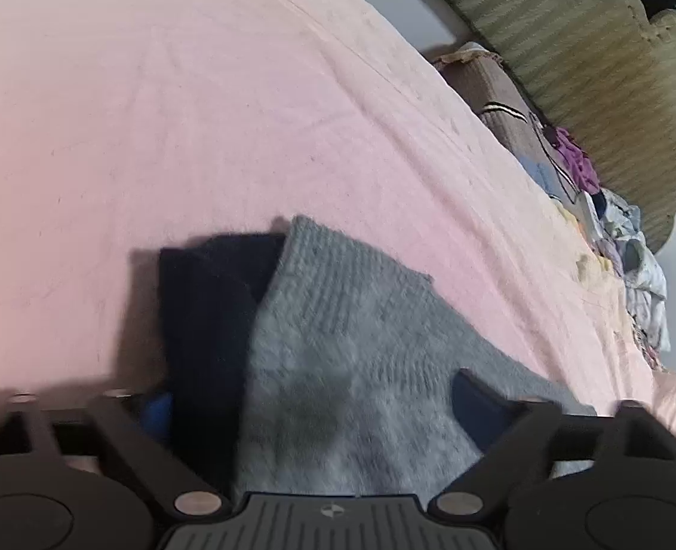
[request] What distance separates the spot at pixel column 118, row 357 from the camera (centimetres)? Round it. Just the number.
[reply] 13
[request] Is the spot at pixel column 540, row 367 less than 17 cm away from where the picture was taken?
[reply] no
[request] Can you tell how far the spot at pixel column 602, row 114 is from the camera (centimetres)? Round it. Just the number.
[reply] 135
[request] is the spot at pixel column 174, row 261 further away than 19 cm from cam
[reply] no
[request] Please tell me the depth of the spot at pixel column 509, row 334 as seen from the camera. (Unit: centimetres) Round it. Just the number.
[reply] 34
[request] Can you tell how far the spot at pixel column 494, row 9 is from the camera (centimetres)? Round it. Just the number.
[reply] 109
